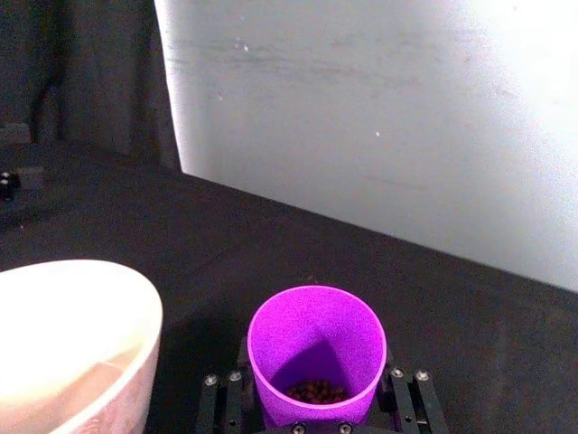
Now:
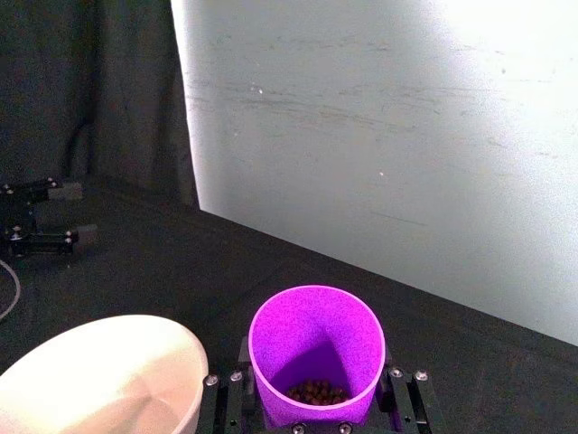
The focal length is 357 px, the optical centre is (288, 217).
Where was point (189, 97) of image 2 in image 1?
[169, 59]
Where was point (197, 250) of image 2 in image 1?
[172, 208]
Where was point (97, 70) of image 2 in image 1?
[63, 22]
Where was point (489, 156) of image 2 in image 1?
[495, 108]
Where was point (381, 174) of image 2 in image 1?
[377, 134]
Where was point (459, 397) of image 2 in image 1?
[477, 357]
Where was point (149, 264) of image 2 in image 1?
[116, 223]
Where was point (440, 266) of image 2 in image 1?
[440, 233]
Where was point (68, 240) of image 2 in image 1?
[4, 181]
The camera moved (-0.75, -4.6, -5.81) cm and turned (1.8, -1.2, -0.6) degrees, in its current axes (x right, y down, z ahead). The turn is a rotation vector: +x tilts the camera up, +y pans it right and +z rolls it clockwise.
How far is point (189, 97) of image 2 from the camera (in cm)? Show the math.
Match in image 1: (169, 59)
Lens distortion: small
Without the rotation = (169, 59) rotated by (-1.8, 1.2, 0.6) degrees = (180, 72)
Disparity in y = 72 - 97 = -25 px
Pixels from centre = 72 - 217 = -145 px
Depth = (focal length · move down - pixels from centre · move ahead) / disparity = (357 · (-4.6) - (-145) · (-5.81)) / (-25) = (-1642.2 - 842.45) / (-25) = -2484.65 / (-25) = 99.4 cm
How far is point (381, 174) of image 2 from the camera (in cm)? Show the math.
Match in image 1: (377, 134)
Lens distortion: small
Without the rotation = (377, 134) rotated by (-1.8, 1.2, 0.6) degrees = (385, 146)
Disparity in y = 146 - 174 = -28 px
Pixels from centre = 146 - 217 = -71 px
Depth = (focal length · move down - pixels from centre · move ahead) / disparity = (357 · (-4.6) - (-71) · (-5.81)) / (-28) = (-1642.2 - 412.51) / (-28) = -2054.71 / (-28) = 73.4 cm
